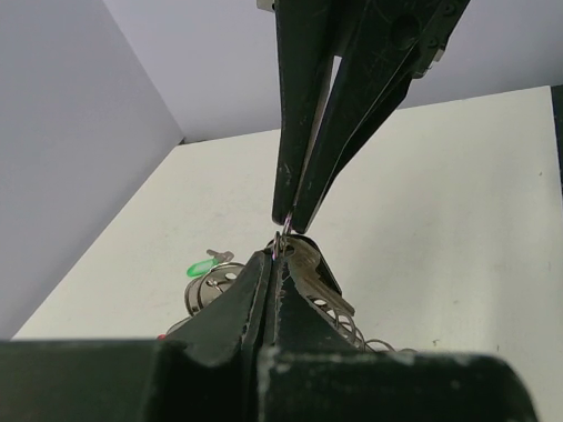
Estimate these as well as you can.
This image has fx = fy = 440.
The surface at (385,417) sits 3.0 centimeters from the camera.
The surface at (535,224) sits 43.3 centimeters from the camera.
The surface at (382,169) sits 60.1 centimeters from the camera.
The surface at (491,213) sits 46.6 centimeters from the camera.
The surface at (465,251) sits 44.2 centimeters from the camera.
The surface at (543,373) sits 32.7 centimeters from the camera.
